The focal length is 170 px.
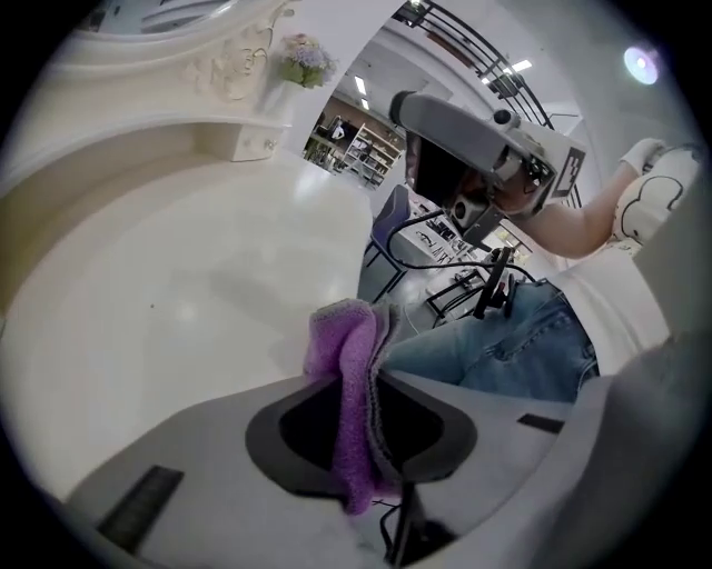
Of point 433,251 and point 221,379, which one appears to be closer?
point 221,379

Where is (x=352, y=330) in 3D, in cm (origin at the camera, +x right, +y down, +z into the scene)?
(-0.4, 3.0, 10.8)

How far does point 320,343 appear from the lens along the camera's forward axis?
0.109 metres

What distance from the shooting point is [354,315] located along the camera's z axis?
109mm

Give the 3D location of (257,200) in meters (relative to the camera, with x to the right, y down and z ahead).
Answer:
(-0.146, -0.123, 0.208)

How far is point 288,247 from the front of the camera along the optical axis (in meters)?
0.187

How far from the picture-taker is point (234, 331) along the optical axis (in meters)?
0.103

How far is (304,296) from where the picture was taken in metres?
0.158

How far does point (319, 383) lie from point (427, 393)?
0.179ft

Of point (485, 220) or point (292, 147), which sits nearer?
point (485, 220)

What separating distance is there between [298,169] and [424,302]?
1989mm

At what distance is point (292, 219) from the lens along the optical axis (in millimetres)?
225

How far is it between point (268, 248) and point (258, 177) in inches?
7.71

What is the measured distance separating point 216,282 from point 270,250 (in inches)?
2.69

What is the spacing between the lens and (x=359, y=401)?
0.279 feet

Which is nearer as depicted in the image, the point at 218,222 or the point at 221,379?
the point at 221,379

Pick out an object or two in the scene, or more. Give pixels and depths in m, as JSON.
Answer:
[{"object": "cloth", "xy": [345, 332], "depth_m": 0.108}]

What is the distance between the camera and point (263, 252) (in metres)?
0.161
